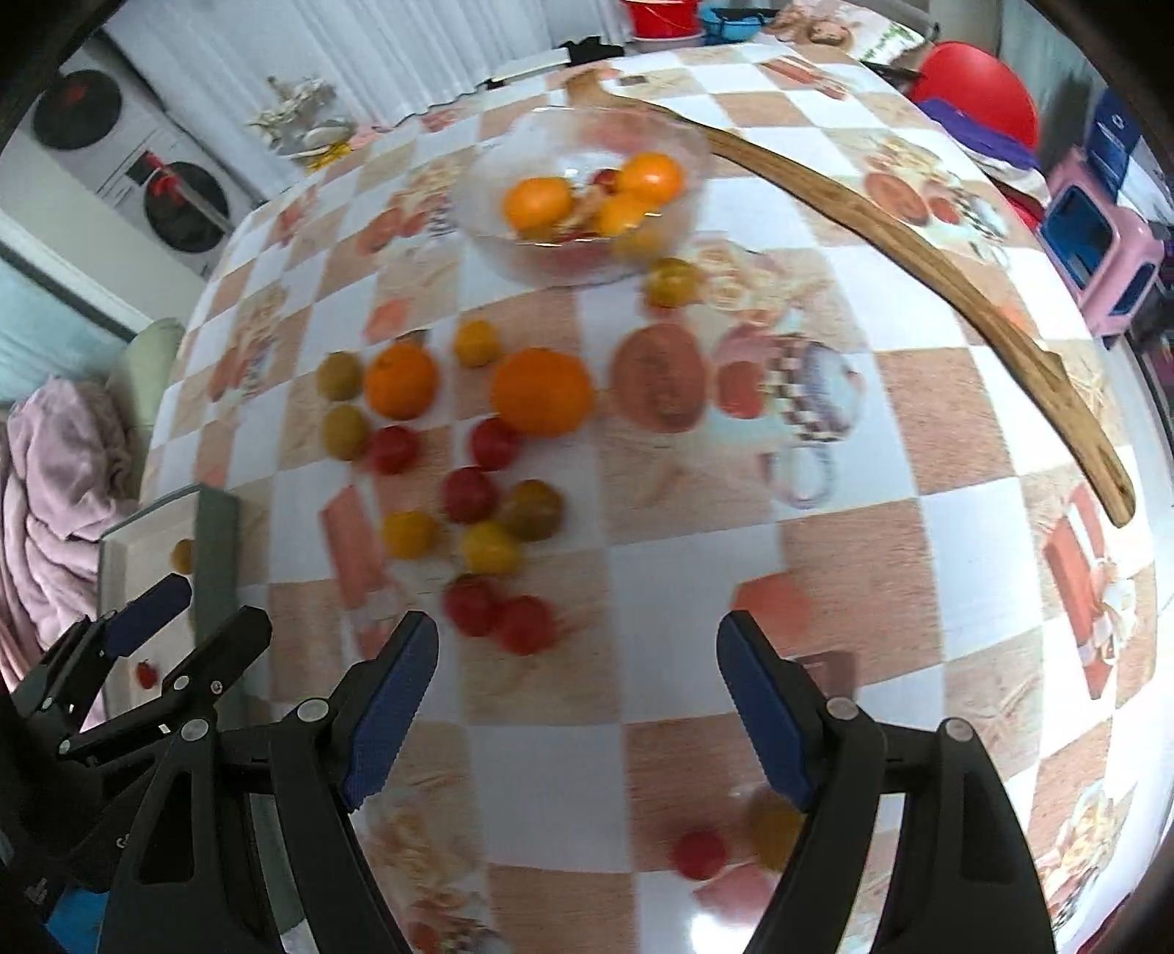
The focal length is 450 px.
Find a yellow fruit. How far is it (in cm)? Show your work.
Location: (486, 548)
Edges: (461, 547), (519, 547)
Apparent span = 519 - 461 = 58 px
Physical span ≈ 2.2 cm
Depth = focal length · physical span / apparent span = 450 · 2.2 / 58 = 17.1 cm
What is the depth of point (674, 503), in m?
0.164
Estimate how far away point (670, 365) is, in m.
0.179
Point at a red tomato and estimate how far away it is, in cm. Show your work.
Location: (495, 445)
Edges: (473, 428), (514, 461)
Apparent span = √((514 - 473)² + (461 - 428)²) = 53 px
Physical span ≈ 2.1 cm
Depth = focal length · physical span / apparent span = 450 · 2.1 / 53 = 17.8 cm
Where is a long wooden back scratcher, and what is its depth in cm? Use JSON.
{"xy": [829, 194], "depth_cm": 17.1}
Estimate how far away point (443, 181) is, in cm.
26.5
